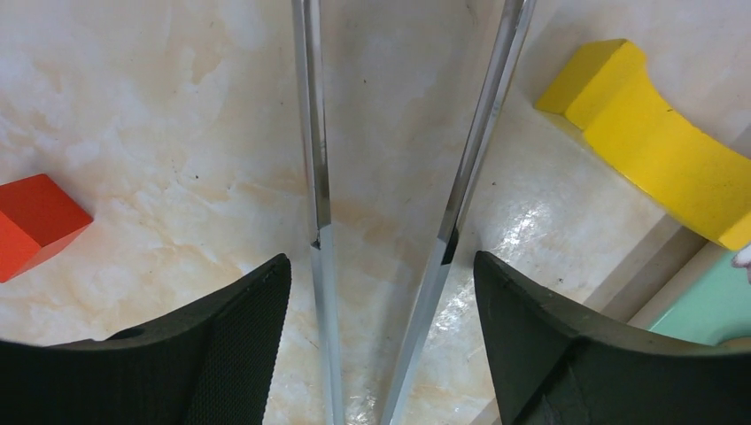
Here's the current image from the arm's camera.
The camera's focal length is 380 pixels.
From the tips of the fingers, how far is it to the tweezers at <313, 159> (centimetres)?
4.7

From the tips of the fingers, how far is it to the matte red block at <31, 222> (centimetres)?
12.3

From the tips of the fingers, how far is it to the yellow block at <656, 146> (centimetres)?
10.2

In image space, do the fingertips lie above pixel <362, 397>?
yes

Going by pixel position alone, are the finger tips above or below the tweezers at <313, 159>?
below

